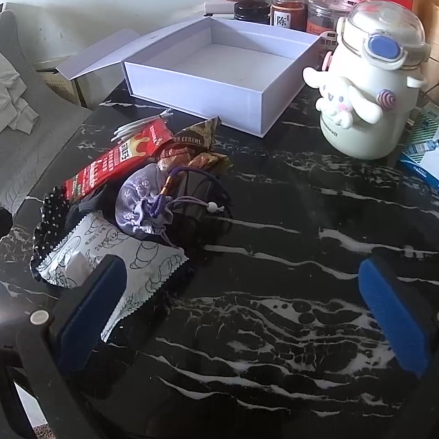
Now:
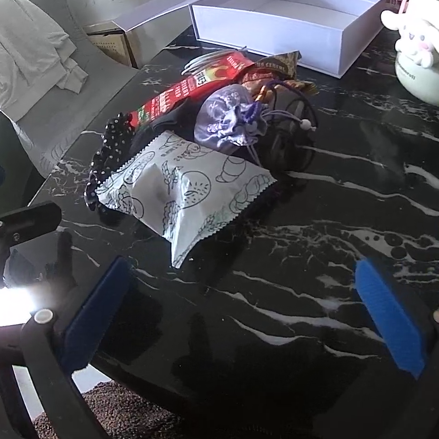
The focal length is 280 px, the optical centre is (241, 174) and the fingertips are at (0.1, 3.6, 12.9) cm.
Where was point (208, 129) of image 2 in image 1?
[124, 215]
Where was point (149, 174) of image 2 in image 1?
[77, 260]
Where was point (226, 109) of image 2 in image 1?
[137, 199]
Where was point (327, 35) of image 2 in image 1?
[247, 97]
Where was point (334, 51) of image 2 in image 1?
[254, 113]
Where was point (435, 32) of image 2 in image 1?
[354, 92]
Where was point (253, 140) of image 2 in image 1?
[160, 229]
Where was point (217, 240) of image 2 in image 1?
[139, 313]
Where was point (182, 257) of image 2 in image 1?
[108, 332]
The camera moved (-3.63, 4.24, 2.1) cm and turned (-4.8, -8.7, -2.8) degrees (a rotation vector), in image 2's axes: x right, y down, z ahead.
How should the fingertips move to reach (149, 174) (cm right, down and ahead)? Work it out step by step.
In image 1: (77, 260)
Lens distortion: too large to triangulate
Depth by eye ≈ 17.3 cm
Right of the camera ≈ -5.9 cm
Down from the camera ≈ -0.1 cm
Offset = (right, down, depth) − fingertips = (-5.9, -0.1, 17.3) − (0.1, 3.6, 12.9) = (-6.0, -3.7, 4.4) cm
Between the fingers? no
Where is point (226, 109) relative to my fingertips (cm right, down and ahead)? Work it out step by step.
In image 1: (137, 199)
Lens distortion: small
Corrected for the turn = (137, 199) rotated by (4.8, 8.7, 2.8) degrees = (183, 171)
Disparity in y = 171 − 109 = 62 px
Pixels from centre = 171 − 174 = -3 px
Depth = (focal length × move down − pixels from centre × move ahead) ÷ disparity = (280 × 4.24 − (-3) × 2.1) ÷ 62 = (1187.2 − (-6.3)) ÷ 62 = 1193.5 ÷ 62 = 19.2 cm
Right of the camera = (x − centre x) × depth ÷ focal length = (226 − 241) × 19.2 ÷ 280 = -1.0 cm
Down from the camera = (y − centre y) × depth ÷ focal length = (109 − 174) × 19.2 ÷ 280 = -4.5 cm
Offset = (right, down, depth) − fingertips = (-1.0, -4.5, 19.2) − (0.1, 3.6, 12.9) = (-1.1, -8.1, 6.3) cm
Between the fingers? no
